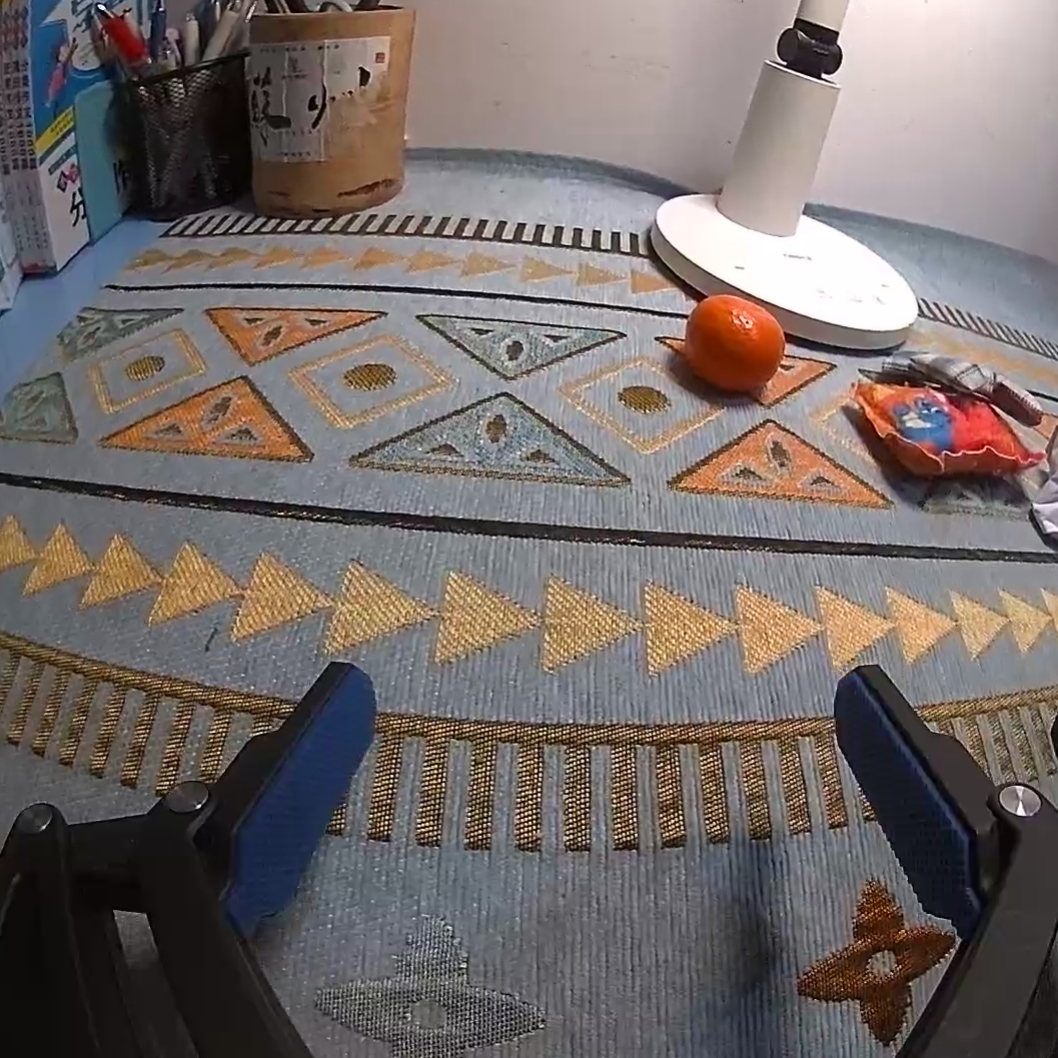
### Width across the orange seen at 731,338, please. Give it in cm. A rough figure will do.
It measures about 4 cm.

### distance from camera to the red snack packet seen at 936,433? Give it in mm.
Looks like 212 mm.

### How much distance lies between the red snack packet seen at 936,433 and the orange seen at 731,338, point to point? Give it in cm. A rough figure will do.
~9 cm

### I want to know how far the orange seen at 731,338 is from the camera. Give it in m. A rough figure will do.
Roughly 0.22 m from the viewpoint.

